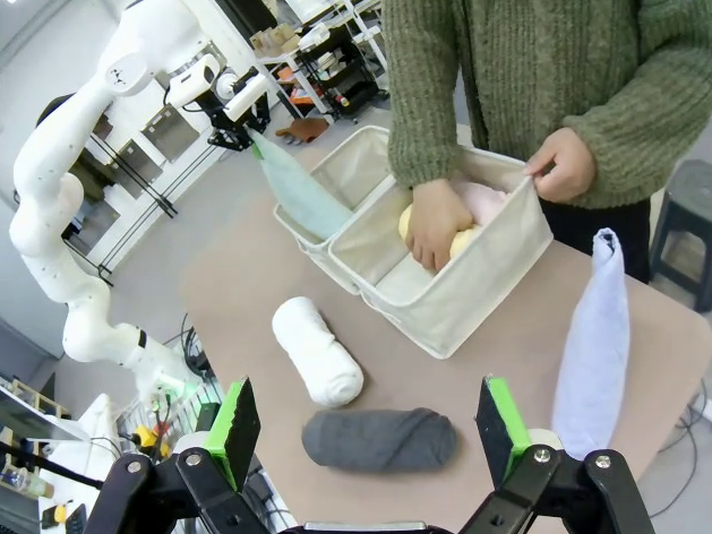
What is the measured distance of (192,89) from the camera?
20.48 inches

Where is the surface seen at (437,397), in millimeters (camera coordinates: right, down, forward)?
(115, 185, 556)

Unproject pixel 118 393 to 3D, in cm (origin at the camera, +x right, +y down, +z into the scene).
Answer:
(-178.1, 93.1, 262.3)

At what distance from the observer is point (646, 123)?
0.374m

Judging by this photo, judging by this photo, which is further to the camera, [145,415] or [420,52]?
[145,415]

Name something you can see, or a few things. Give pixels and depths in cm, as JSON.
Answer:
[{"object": "grey roll", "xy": [380, 436], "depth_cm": 48.7}]

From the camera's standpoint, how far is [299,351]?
0.642m

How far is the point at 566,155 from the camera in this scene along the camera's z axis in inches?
16.98

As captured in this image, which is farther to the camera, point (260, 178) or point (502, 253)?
point (260, 178)

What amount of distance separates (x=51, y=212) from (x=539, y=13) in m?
0.899

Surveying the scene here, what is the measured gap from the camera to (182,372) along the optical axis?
3.478 ft

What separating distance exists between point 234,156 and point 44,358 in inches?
128.11

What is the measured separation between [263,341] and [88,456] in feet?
2.660

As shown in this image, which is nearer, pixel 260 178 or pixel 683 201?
pixel 683 201

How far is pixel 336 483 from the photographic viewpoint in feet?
1.795

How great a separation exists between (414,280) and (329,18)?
301.1cm

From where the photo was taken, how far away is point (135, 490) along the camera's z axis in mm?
78

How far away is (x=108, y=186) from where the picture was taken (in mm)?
3714
